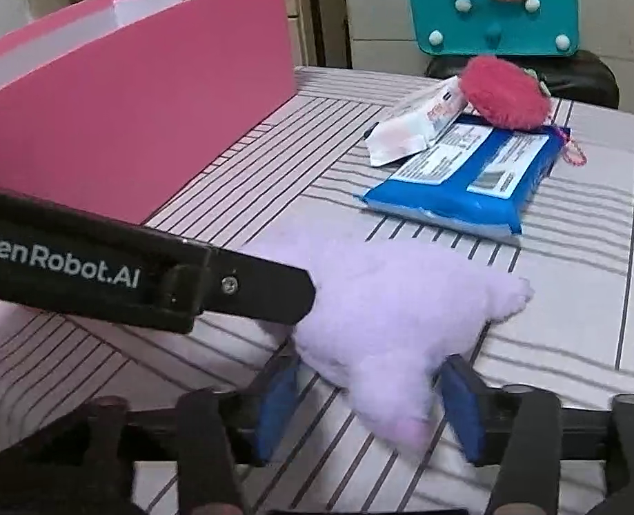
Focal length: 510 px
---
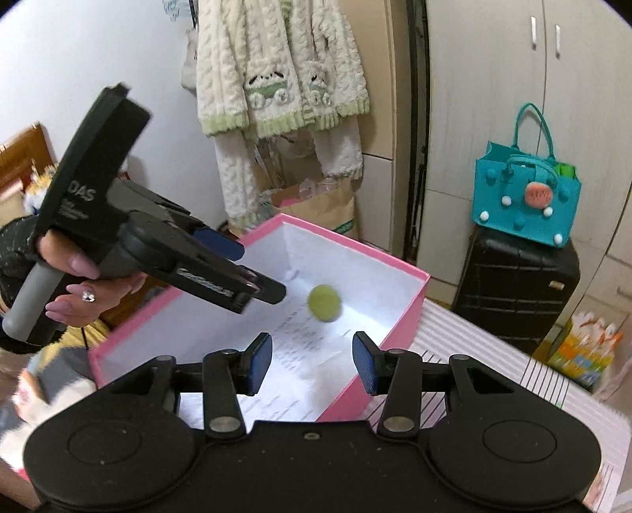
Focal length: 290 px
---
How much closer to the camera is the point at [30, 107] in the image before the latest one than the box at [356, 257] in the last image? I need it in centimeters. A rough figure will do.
12

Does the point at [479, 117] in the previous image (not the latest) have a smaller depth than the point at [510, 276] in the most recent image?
yes

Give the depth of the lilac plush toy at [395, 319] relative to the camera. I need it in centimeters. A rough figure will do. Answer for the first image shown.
15

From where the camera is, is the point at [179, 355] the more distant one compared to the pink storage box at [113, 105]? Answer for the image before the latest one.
no

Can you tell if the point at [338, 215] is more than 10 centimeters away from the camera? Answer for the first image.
yes

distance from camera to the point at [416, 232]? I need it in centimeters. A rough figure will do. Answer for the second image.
107

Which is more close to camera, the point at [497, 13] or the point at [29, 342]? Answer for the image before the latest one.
point at [29, 342]

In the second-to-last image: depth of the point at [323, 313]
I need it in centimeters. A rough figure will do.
16

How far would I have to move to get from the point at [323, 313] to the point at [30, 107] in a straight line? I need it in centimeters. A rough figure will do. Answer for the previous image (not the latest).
16

